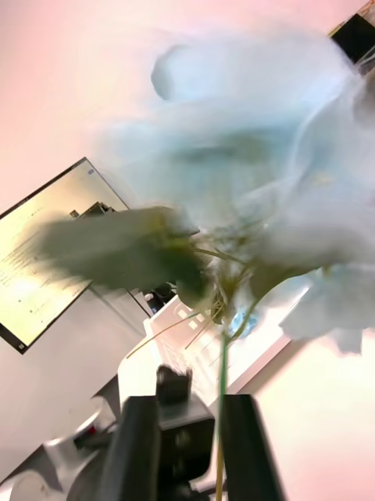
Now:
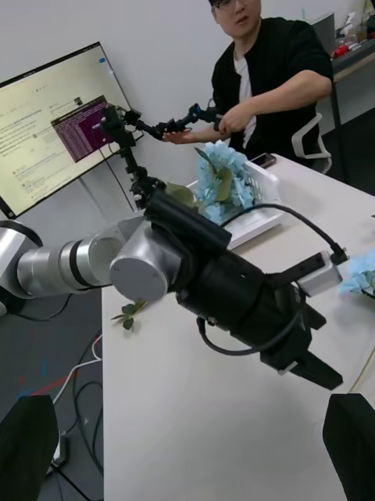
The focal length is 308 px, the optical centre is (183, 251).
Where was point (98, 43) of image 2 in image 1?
[85, 158]
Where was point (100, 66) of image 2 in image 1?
[89, 177]
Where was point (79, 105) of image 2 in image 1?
[76, 217]
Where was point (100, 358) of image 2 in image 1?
out of view
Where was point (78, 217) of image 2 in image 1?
[96, 328]
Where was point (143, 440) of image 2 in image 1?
out of view
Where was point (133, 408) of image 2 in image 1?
out of view
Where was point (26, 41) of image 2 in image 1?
[18, 175]
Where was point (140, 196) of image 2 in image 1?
[151, 296]
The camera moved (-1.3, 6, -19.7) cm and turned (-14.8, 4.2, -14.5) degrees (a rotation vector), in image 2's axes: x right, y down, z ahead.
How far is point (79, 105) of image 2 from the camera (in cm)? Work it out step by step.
Same point in image 1: (76, 217)
Lens distortion: small
Corrected for the turn = (76, 217) rotated by (14.8, -4.2, 14.5) degrees = (65, 98)
Shift in x = 65 - 79 = -14 px
Pixels from centre = 65 - 183 = -118 px
Depth = (focal length * move right - pixels from centre * move ahead) / shift = (308 * (-1.3) - (-118) * (-19.7)) / (-14) = (-400.4 - 2324.6) / (-14) = -2725 / (-14) = 194.6 cm
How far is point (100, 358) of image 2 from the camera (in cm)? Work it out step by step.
Same point in image 1: out of view, so can't triangulate
Depth ≈ 179.5 cm
